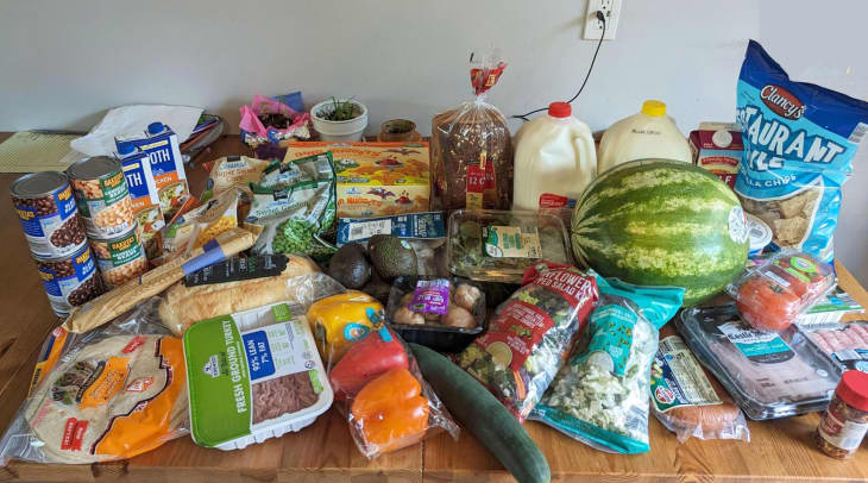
Would you say the watermelon at x=661, y=227 is wider than 40 centimeters? Yes or no?
Answer:
No.
Compute the real length of the clear plastic container with lid at x=503, y=243.
Answer:
23 centimeters.
How far is the clear plastic container with lid at x=503, y=243 located from the watermelon at x=661, y=227?
Answer:
29 centimeters.
